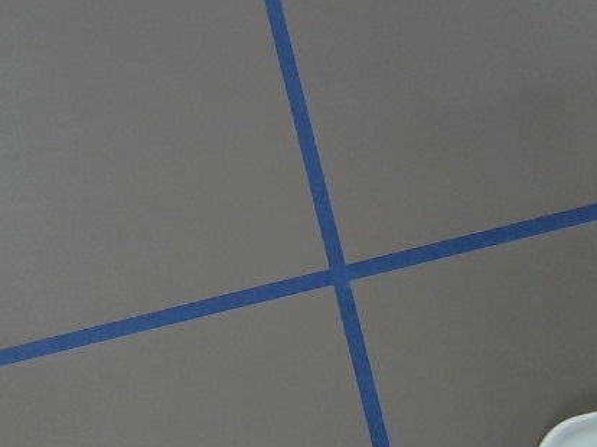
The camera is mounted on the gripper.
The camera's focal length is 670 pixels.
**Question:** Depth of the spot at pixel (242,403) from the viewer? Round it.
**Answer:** 0.40 metres

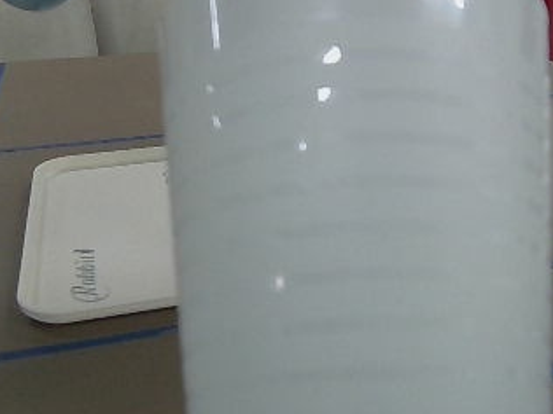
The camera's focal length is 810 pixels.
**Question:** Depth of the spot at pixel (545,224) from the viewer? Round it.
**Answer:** 0.17 metres

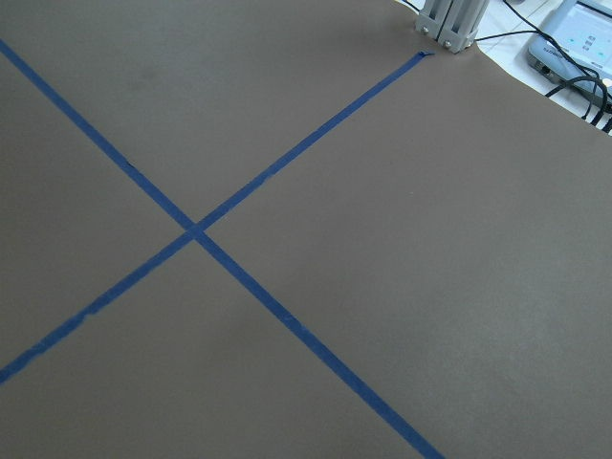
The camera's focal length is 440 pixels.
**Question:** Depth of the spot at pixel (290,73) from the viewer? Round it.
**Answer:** 0.48 metres

